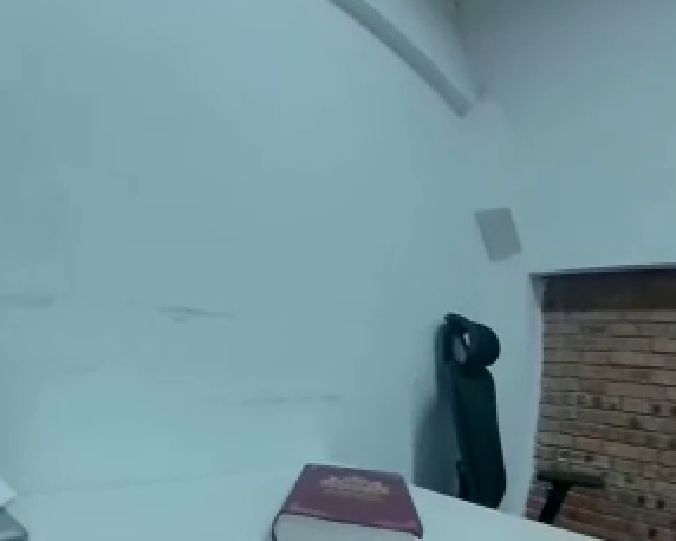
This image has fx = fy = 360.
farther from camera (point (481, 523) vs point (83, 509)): point (481, 523)
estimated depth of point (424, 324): 46.6 inches
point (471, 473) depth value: 38.3 inches
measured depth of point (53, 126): 18.3 inches
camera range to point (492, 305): 65.9 inches
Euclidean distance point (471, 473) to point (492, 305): 33.7 inches
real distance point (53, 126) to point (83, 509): 23.5 inches
